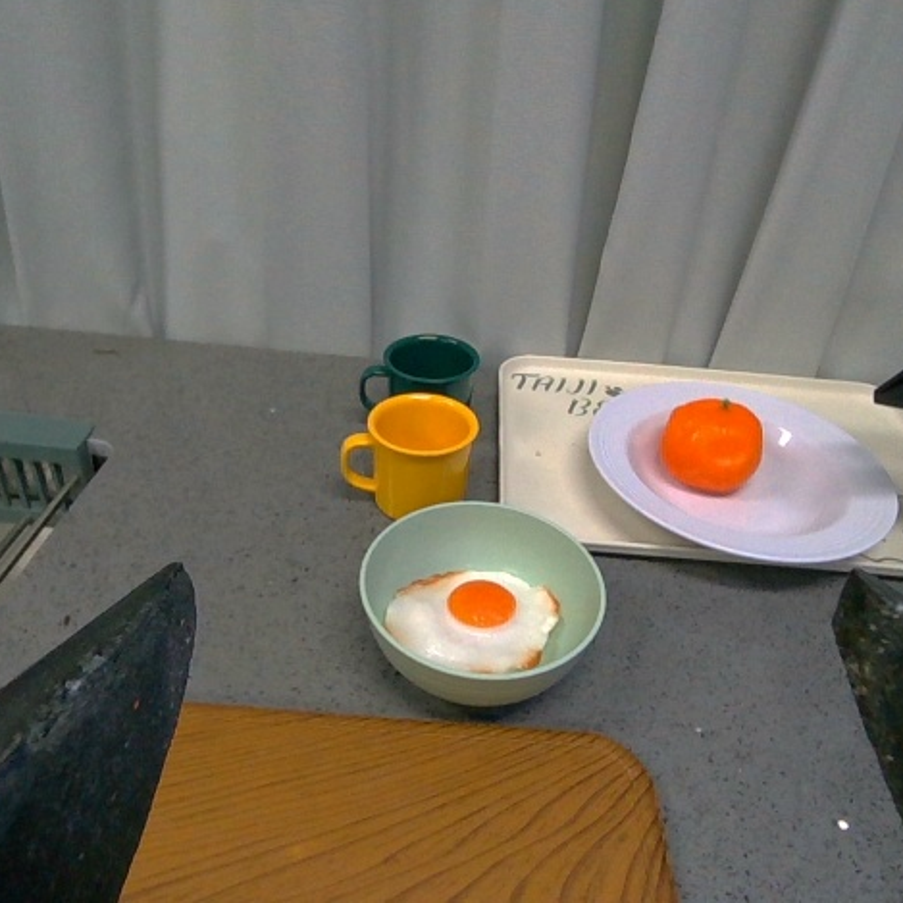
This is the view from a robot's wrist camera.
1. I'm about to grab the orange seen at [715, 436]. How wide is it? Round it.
I'd estimate 7 centimeters.
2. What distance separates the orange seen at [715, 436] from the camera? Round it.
Looks like 56 centimeters.
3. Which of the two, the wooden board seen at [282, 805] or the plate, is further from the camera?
The plate, it's more distant.
